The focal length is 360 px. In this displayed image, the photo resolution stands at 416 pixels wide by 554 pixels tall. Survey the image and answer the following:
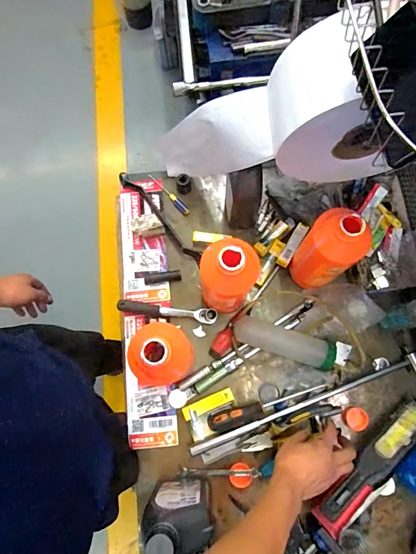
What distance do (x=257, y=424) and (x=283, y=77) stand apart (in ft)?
1.927

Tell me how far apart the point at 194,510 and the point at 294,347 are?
32.3 cm

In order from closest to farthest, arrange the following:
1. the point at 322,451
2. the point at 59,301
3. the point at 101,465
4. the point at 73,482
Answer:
1. the point at 73,482
2. the point at 101,465
3. the point at 322,451
4. the point at 59,301

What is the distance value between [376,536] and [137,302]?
2.090ft

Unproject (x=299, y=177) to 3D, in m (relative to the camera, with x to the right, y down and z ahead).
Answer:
(0.159, -0.172, 0.629)

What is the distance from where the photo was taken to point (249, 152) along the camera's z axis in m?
0.589

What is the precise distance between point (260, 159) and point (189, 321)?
359 mm

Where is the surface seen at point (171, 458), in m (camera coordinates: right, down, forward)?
(-0.070, 0.353, 0.703)

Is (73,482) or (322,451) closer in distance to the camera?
(73,482)

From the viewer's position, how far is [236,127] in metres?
0.591

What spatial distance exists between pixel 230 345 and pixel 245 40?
637 millimetres

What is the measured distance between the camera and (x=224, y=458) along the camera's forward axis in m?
0.687

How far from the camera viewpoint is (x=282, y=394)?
707mm

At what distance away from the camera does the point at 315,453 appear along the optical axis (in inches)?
22.64

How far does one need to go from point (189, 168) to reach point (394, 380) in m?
0.606

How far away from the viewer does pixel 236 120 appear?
23.08 inches

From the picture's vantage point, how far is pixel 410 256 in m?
0.708

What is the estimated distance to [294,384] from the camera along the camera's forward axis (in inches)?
27.80

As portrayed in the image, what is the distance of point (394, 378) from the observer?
722 millimetres

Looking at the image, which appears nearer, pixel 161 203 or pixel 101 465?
pixel 101 465

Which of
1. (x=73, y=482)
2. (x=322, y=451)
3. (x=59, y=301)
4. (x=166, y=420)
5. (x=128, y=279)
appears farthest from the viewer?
(x=59, y=301)

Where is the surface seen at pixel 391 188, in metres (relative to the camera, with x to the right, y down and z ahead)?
(0.397, -0.193, 0.786)

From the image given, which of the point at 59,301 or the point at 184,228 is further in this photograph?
the point at 59,301
